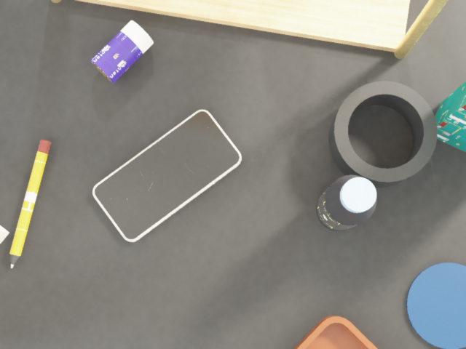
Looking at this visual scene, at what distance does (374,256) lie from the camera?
79.3 centimetres

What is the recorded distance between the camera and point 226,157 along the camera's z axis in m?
0.800

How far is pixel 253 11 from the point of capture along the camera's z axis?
81.8 cm

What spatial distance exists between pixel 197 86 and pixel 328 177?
0.170 metres

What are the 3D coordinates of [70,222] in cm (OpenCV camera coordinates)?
(-17.0, 5.1, 79.8)

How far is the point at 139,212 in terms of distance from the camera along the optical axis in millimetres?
792

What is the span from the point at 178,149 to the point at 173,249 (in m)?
0.105

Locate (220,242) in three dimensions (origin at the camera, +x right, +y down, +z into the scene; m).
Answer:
(-0.013, 0.071, 0.795)

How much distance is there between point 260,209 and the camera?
2.625ft

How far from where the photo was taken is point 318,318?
0.784 metres

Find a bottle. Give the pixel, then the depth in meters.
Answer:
[346,203], 0.662 meters

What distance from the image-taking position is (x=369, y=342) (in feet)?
2.497

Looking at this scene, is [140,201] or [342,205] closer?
[342,205]

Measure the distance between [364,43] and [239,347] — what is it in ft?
1.136

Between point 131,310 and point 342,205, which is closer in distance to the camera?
point 342,205

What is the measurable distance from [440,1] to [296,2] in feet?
0.659

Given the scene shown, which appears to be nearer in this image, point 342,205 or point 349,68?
point 342,205

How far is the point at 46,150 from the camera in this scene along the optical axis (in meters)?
0.801
